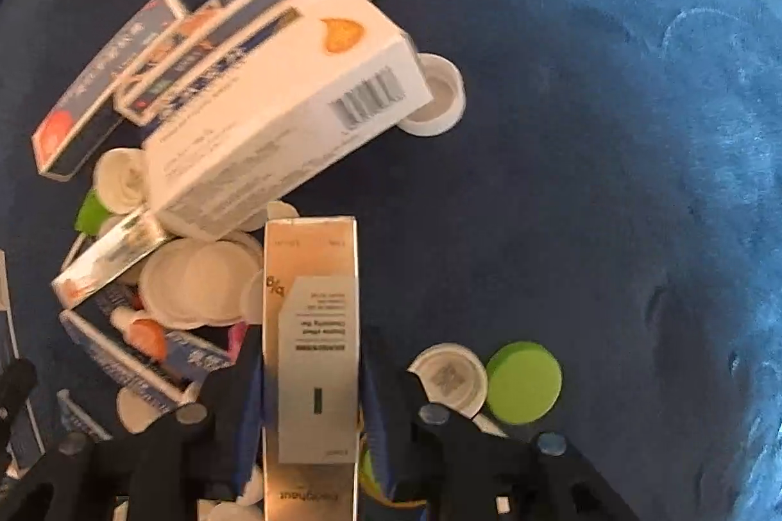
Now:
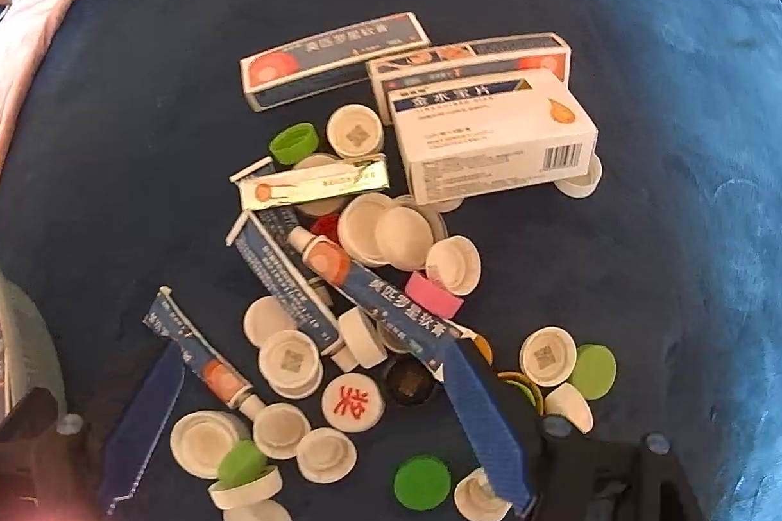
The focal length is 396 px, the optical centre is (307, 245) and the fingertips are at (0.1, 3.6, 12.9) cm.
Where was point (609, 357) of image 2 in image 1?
[543, 361]
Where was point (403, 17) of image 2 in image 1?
[156, 0]
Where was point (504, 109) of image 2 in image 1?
[257, 72]
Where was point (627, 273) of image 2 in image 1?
[545, 220]
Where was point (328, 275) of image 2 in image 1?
[154, 356]
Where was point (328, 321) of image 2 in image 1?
[174, 403]
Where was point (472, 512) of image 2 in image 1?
out of view
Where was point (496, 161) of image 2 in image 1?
[261, 158]
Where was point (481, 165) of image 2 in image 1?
[243, 172]
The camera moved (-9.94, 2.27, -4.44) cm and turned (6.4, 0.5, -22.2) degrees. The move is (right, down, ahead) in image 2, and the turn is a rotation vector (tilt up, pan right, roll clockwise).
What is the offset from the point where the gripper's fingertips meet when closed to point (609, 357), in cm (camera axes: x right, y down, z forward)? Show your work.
Match in image 1: (543, 361)
Lens distortion: significant, but it mostly cancels in the depth
With the camera's turn undone = (543, 361) rotated by (-6.4, -0.5, 22.2) degrees = (478, 495)
Parallax in y = 495 - 357 = 138 px
Pixels from centre = 495 - 245 = 250 px
Depth = (focal length × move down - pixels from centre × move ahead) / parallax = (396 × 2.27 - 250 × (-4.44)) / 138 = (898.92 - (-1110)) / 138 = 2008.92 / 138 = 14.6 cm
Right of the camera ≈ 14.9 cm
Down from the camera ≈ 5.5 cm
Offset = (right, down, depth) - fingertips = (14.9, 5.5, 14.6) - (0.1, 3.6, 12.9) = (14.8, 1.9, 1.7) cm
Between the fingers? no
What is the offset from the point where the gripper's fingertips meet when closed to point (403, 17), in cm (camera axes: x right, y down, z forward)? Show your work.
Match in image 1: (156, 0)
Lens distortion: too large to triangulate
Estimated depth ≈ 23.9 cm
Right of the camera ≈ 6.8 cm
Down from the camera ≈ -16.1 cm
Offset = (right, down, depth) - fingertips = (6.8, -16.1, 23.9) - (0.1, 3.6, 12.9) = (6.7, -19.7, 11.0) cm
Between the fingers? no
